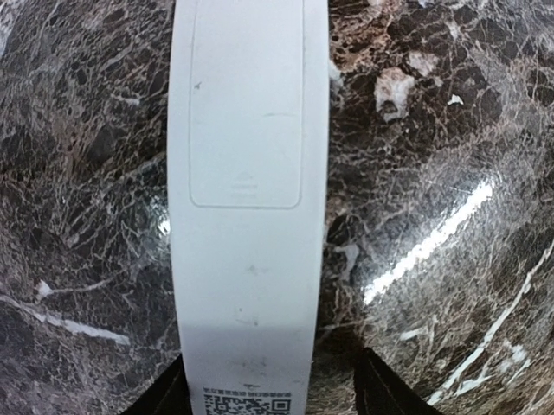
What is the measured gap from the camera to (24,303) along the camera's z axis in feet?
0.308

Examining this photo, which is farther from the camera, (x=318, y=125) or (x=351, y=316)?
(x=351, y=316)

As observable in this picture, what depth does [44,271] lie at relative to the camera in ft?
0.297

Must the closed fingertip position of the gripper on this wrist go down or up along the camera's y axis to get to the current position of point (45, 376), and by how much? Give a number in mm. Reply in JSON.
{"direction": "down", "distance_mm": 30}

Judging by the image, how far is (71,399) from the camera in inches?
4.08

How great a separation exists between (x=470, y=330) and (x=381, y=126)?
0.087 meters

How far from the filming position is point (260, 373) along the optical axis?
70 millimetres

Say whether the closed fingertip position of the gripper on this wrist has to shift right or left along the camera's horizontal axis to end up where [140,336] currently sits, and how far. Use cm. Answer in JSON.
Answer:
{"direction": "left", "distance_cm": 4.9}

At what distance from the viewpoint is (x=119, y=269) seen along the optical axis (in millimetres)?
89

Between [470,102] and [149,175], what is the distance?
0.104 metres

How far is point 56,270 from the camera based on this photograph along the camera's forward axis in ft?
0.295

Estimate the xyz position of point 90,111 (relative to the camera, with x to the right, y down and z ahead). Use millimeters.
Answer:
(-57, -31, 80)

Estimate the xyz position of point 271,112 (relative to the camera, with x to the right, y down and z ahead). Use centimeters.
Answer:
(0.0, -2.0, 6.0)

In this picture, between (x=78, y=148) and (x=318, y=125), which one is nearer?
(x=318, y=125)

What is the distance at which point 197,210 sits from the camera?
0.063 m

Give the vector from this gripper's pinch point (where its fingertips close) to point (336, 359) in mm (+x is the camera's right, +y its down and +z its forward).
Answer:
(21, -1, 2)

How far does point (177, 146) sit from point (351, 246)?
57 millimetres

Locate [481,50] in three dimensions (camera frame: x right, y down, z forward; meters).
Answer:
(0.073, -0.054, 0.074)

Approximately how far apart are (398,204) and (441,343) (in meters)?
0.060

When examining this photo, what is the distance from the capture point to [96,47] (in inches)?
2.99

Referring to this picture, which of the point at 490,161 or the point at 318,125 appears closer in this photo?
the point at 318,125

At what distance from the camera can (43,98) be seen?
79 millimetres

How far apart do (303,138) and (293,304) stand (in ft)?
0.123

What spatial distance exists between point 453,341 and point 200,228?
10.3cm

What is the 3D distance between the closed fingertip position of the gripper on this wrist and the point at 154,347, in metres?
0.045
